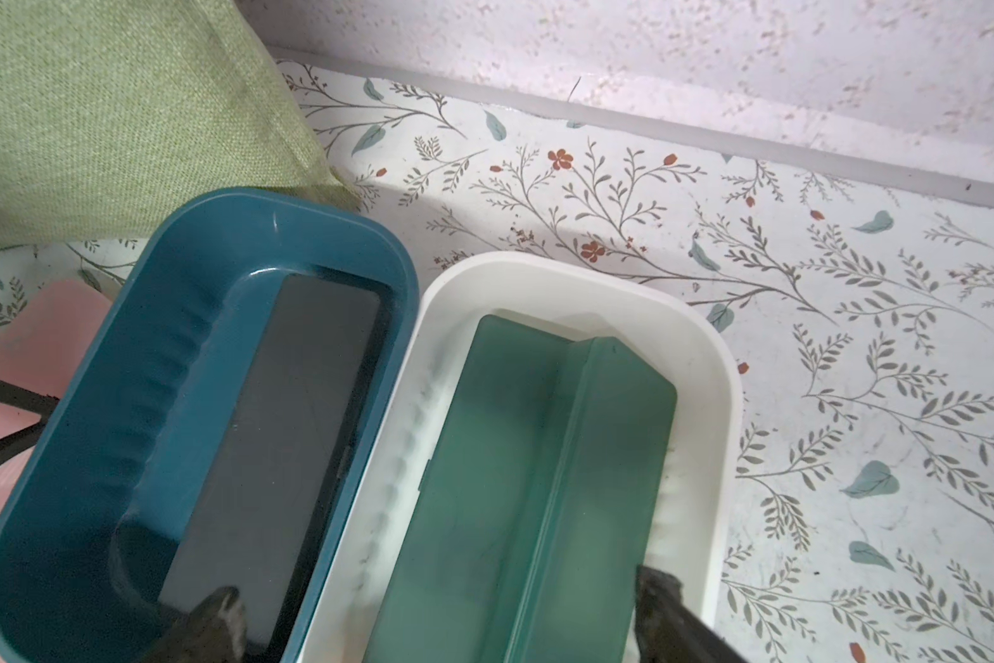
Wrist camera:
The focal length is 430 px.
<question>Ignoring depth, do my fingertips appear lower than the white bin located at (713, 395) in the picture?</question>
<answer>Yes.</answer>
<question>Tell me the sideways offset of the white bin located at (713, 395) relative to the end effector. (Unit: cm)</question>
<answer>Right: 13.6 cm.</answer>
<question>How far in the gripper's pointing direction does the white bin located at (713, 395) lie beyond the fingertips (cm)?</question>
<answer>12.6 cm.</answer>
